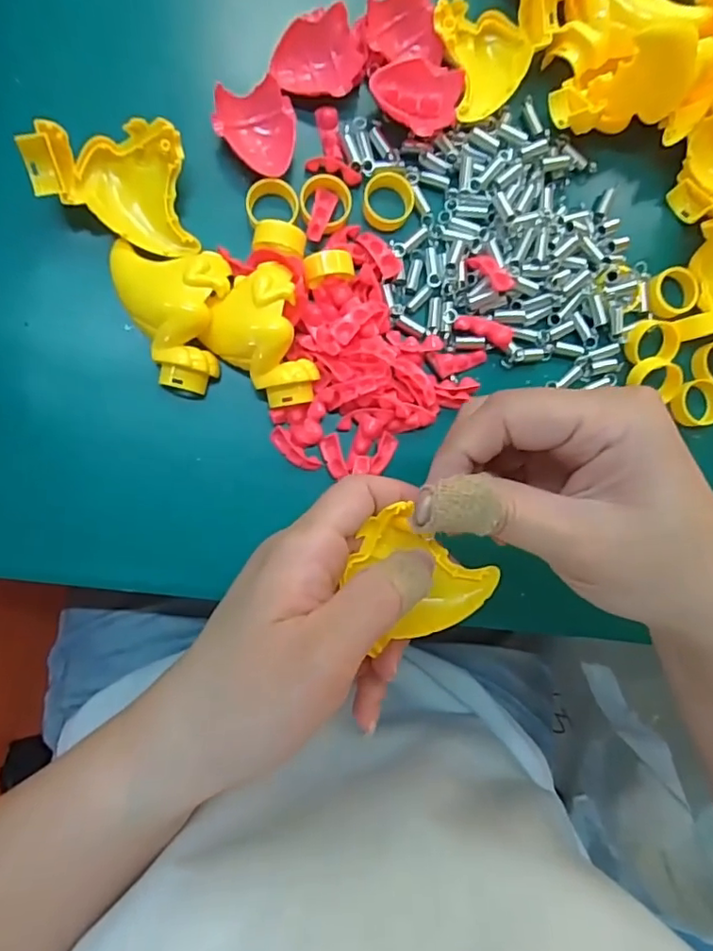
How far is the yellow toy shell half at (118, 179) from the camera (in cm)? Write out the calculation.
Endpoints: (20, 154), (184, 154)
Real size ≈ 7.6 cm
Apparent size = 184 − 20 = 164 px
Focal length ≈ 570 px
Depth = focal length × real size / apparent size = 570 × 7.6 / 164 = 26.4 cm
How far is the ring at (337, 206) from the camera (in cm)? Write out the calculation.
Endpoints: (318, 174), (318, 241)
Real size ≈ 3.4 cm
Apparent size = 241 − 174 = 67 px
Depth = focal length × real size / apparent size = 570 × 3.4 / 67 = 28.9 cm
